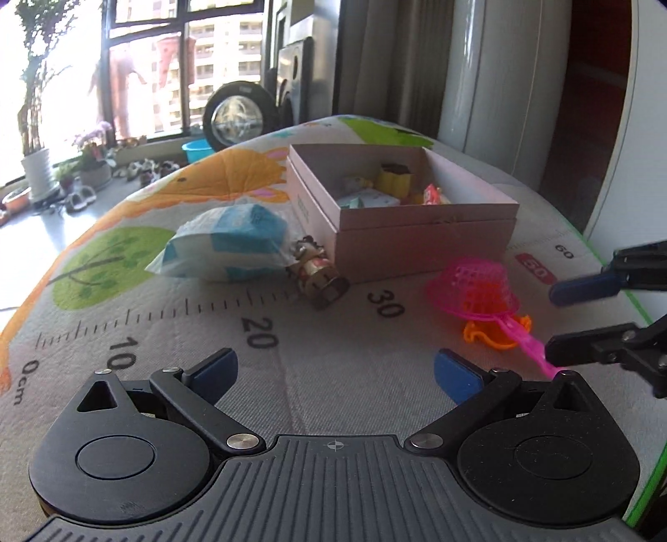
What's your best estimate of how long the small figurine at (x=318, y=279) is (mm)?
Around 52 mm.
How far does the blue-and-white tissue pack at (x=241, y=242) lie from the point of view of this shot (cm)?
Around 22.3 cm.
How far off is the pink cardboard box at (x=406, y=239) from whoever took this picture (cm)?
Around 25.1 cm.
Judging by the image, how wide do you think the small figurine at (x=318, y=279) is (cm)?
Around 2.9 cm.
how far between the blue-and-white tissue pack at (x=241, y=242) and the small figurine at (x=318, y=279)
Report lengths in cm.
Around 6.3 cm.
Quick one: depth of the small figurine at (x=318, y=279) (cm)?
Around 22.6 cm.
